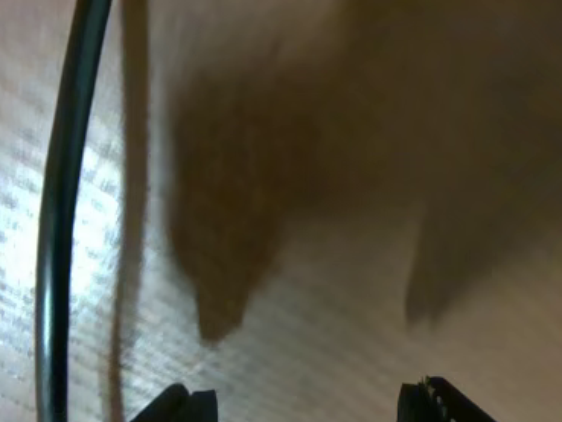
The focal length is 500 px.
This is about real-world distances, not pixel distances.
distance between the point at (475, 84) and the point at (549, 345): 6.7 centimetres
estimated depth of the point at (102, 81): 8.9 centimetres
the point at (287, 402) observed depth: 11.6 centimetres
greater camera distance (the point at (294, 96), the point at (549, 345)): the point at (549, 345)
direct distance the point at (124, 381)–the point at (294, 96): 7.2 centimetres
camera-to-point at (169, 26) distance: 8.7 centimetres
